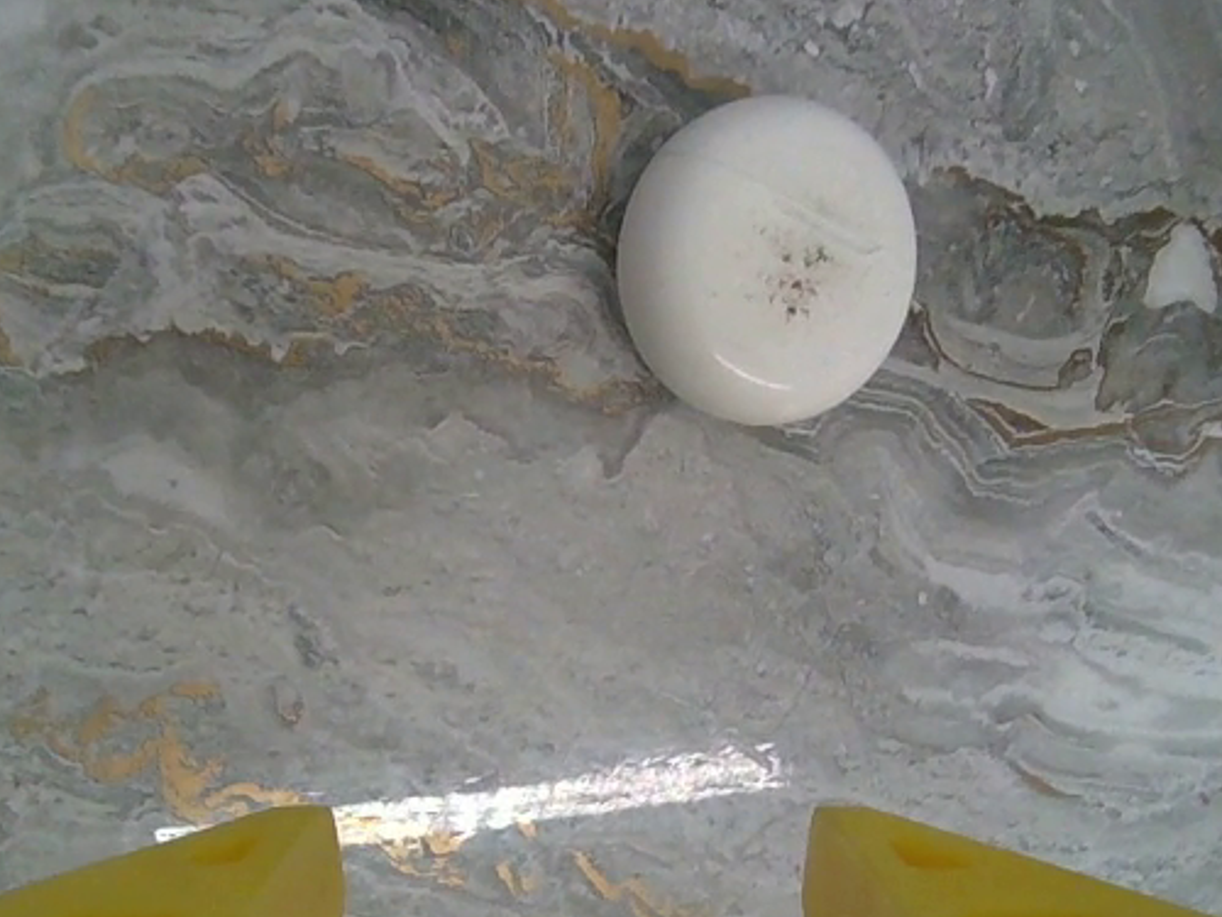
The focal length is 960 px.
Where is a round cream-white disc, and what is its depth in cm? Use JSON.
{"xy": [768, 260], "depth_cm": 13.9}
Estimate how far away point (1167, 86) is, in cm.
18.9
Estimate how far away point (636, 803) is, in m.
0.17
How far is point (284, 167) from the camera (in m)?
0.13
